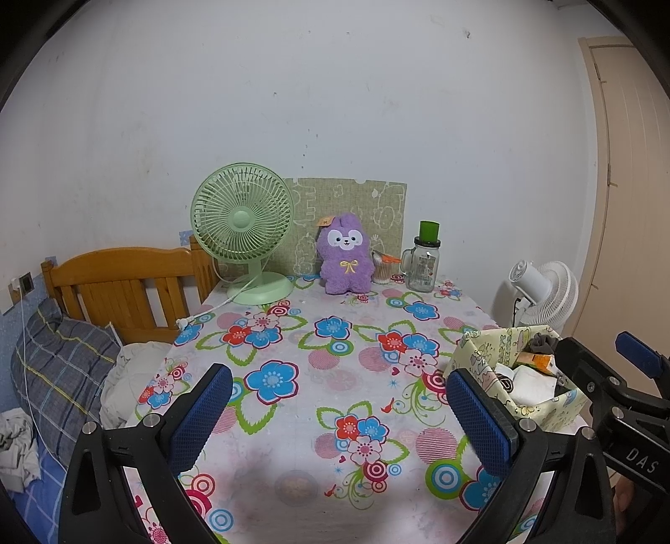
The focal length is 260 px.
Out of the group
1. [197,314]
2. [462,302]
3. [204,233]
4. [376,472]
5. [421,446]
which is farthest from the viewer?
[462,302]

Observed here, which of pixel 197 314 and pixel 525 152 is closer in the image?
pixel 197 314

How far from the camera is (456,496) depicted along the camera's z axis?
0.640 ft

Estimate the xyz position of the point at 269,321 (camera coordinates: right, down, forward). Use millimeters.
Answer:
(-144, 61, 525)

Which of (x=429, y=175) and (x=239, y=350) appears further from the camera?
(x=429, y=175)

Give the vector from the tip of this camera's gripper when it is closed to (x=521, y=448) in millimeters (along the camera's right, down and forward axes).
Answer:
(55, 12, -79)

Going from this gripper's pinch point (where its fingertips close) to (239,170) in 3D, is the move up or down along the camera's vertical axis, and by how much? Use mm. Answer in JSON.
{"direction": "up", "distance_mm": 271}

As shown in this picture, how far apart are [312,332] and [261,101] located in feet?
2.053

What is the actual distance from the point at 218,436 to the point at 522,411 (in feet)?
1.156

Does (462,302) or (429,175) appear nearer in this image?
(462,302)

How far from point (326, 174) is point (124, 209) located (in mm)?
667

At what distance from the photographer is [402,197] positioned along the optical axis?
707mm

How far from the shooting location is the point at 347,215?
69.7 cm

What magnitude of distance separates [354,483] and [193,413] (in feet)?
0.774

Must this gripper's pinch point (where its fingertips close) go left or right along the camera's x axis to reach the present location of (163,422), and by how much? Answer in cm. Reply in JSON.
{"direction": "left", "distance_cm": 5.6}

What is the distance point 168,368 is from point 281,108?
677 millimetres

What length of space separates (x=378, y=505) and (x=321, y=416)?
0.477 ft

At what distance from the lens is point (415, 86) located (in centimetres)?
55.7

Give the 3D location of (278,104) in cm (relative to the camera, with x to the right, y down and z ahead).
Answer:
(-16.2, -51.3, 55.3)

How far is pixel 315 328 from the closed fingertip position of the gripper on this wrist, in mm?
382

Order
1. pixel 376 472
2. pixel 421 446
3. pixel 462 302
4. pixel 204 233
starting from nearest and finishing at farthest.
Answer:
pixel 376 472 → pixel 421 446 → pixel 204 233 → pixel 462 302

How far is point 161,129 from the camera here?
516mm

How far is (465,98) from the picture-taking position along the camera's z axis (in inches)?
22.57

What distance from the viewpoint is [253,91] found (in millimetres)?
523

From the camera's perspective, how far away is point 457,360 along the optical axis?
328 millimetres

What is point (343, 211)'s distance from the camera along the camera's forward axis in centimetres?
70.9

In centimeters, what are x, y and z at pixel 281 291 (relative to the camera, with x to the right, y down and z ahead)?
(-14.0, -0.4, 63.6)
